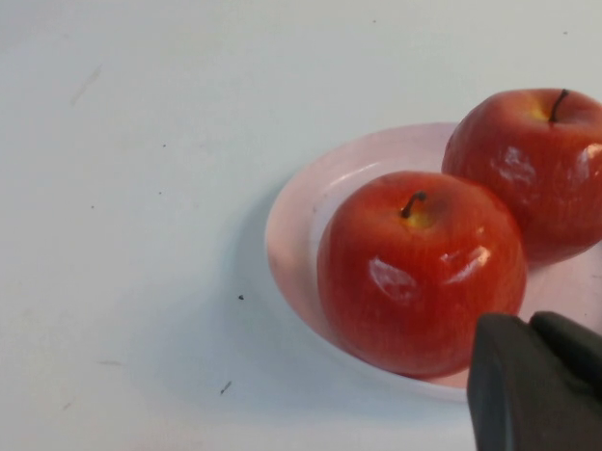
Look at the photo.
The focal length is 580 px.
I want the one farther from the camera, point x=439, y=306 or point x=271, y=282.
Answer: Point x=271, y=282.
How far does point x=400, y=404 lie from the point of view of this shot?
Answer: Approximately 23.8 cm.
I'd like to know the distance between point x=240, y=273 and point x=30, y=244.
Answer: Approximately 12.6 cm.
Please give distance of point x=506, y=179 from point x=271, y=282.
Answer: Approximately 12.2 cm.
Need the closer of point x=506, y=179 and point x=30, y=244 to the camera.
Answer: Point x=506, y=179.
